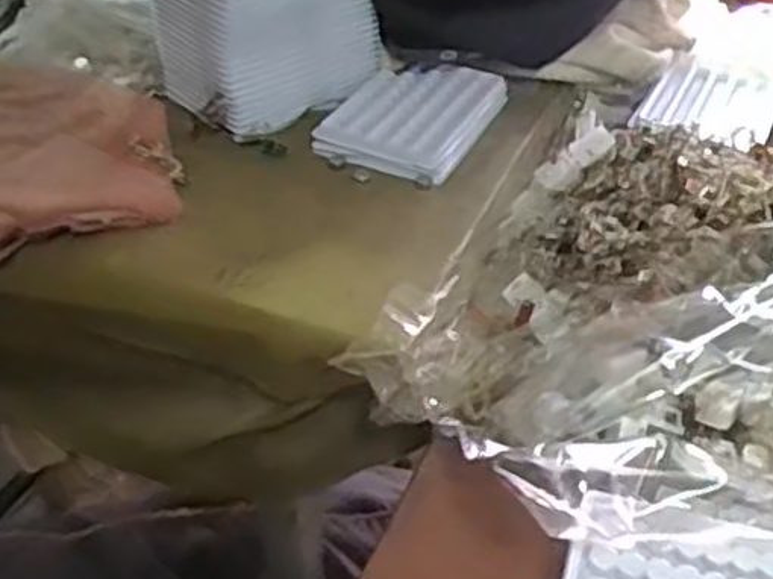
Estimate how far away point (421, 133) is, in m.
0.663
